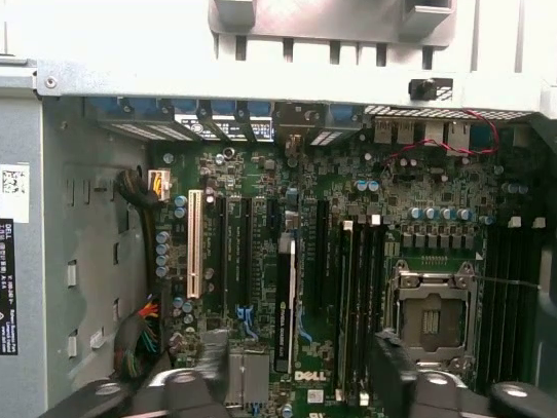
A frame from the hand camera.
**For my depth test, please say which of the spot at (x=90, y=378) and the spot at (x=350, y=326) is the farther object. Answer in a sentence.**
Depth comparison of the spot at (x=90, y=378) and the spot at (x=350, y=326): the farther is the spot at (x=350, y=326).

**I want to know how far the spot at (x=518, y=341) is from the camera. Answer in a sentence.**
In this image, the depth of the spot at (x=518, y=341) is roughly 33.8 centimeters.

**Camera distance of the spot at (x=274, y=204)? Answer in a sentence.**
The distance between the lens and the spot at (x=274, y=204) is 32.8 centimeters.

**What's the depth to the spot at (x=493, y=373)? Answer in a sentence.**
The distance from the camera to the spot at (x=493, y=373) is 33.8 centimeters.

